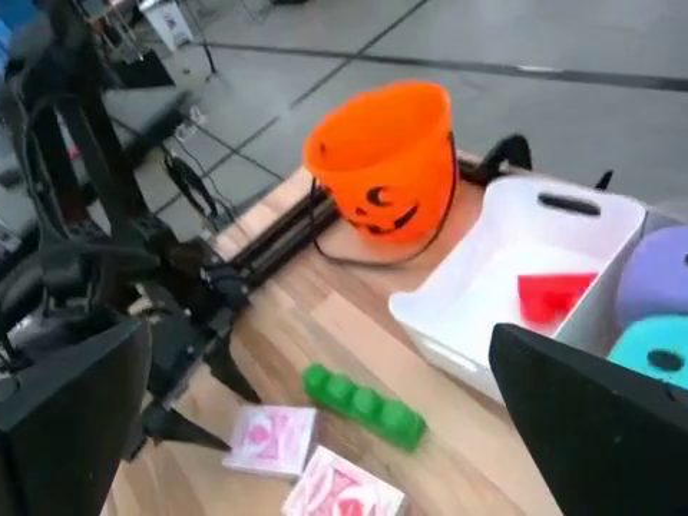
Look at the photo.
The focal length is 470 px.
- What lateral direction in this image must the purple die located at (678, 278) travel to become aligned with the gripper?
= left
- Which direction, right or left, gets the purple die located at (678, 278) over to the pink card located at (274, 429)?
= left
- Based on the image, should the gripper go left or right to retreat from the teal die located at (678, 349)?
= left
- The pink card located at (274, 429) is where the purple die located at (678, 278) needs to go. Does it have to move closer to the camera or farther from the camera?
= farther
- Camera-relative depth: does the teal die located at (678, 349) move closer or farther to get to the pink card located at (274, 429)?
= farther
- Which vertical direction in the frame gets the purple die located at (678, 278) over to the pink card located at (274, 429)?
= down
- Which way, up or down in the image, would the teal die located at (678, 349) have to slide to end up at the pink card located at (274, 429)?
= down
